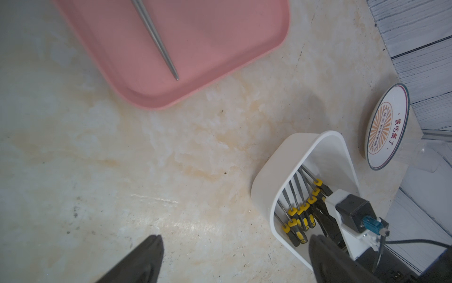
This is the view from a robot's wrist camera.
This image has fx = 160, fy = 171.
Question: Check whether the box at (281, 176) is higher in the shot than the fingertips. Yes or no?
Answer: Yes.

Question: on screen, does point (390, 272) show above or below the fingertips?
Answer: Below.

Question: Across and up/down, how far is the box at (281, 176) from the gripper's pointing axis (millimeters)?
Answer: Right by 63 millimeters, down by 28 millimeters.

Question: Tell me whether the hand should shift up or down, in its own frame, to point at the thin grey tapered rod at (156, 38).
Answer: Up.

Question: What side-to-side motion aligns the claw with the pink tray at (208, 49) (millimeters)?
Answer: Left by 23 millimeters.

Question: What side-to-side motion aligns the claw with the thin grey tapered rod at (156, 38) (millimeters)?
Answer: Left by 68 millimeters.

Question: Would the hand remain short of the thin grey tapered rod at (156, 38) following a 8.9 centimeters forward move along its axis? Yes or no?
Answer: Yes.

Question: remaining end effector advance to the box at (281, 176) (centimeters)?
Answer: 9.3 centimeters.

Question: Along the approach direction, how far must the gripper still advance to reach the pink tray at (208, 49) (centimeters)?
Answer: 13.9 centimeters.

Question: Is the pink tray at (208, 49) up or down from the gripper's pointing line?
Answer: Up.

